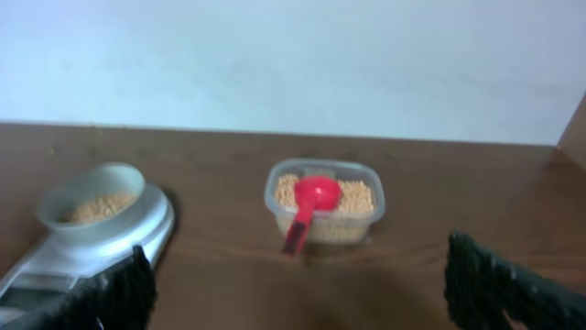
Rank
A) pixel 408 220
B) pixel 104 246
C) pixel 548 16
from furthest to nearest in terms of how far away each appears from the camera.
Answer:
1. pixel 548 16
2. pixel 408 220
3. pixel 104 246

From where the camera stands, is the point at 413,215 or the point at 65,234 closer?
the point at 65,234

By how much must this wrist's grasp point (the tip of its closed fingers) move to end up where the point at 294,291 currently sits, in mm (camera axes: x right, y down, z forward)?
(5, 118, 257)

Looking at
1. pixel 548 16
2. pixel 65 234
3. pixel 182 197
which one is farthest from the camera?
pixel 548 16

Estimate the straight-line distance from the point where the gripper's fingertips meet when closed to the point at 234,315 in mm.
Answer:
277

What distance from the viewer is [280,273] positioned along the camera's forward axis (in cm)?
37.3

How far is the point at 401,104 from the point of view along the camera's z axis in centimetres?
62.5

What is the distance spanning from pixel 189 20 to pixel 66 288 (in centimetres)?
47.2

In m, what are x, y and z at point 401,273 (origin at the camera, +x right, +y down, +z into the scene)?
(0.140, 0.139, 0.373)

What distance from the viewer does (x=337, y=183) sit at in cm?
41.5

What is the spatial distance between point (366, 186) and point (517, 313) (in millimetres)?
380

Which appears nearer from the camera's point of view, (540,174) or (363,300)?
(363,300)

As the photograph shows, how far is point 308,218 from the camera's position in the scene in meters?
0.35

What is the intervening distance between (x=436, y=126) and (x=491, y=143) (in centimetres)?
12.8

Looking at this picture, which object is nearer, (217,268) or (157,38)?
(217,268)

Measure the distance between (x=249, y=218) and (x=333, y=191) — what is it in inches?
5.41

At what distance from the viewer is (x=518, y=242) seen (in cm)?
41.8

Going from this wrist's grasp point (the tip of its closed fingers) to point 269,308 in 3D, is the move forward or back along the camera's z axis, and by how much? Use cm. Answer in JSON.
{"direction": "forward", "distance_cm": 24.1}

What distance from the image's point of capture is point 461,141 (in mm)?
653

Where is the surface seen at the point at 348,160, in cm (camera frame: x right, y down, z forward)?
(11.4, -0.5, 58.5)

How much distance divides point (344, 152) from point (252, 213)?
247 mm

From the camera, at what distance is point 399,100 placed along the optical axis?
620 millimetres

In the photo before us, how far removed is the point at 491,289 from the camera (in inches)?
2.78

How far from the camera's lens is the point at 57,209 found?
0.38m

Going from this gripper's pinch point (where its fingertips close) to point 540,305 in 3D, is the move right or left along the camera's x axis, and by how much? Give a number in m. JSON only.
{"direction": "right", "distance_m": 0.051}

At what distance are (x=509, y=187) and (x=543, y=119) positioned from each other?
0.23 meters

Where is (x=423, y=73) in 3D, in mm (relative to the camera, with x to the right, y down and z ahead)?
(265, -178, 589)
